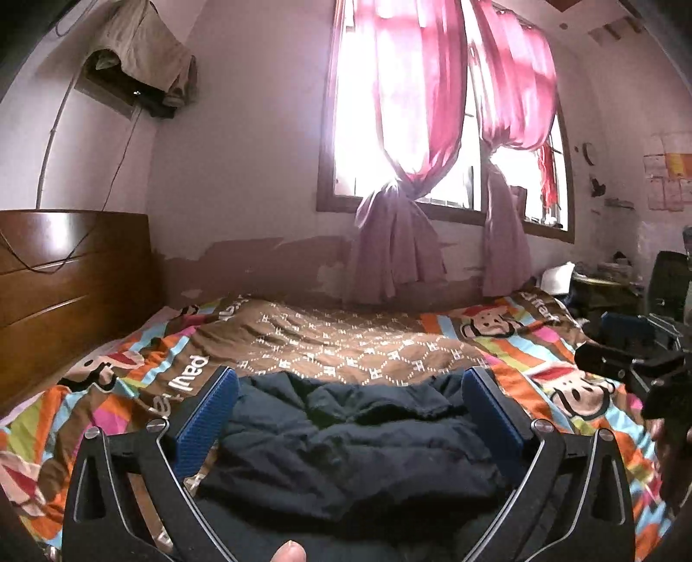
I need the actual distance from the dark padded jacket located at (x=358, y=437) to the spot at pixel (x=359, y=123), not the on-screen one. (in centimeters) Roughly is fine.
128 centimeters

the depth at the dark padded jacket located at (x=358, y=437) in centimeters? Roughly is fine.
31 centimeters

Find out if the spot at pixel (x=450, y=288) is farther than 300 centimeters from the camera
Answer yes or no.
No

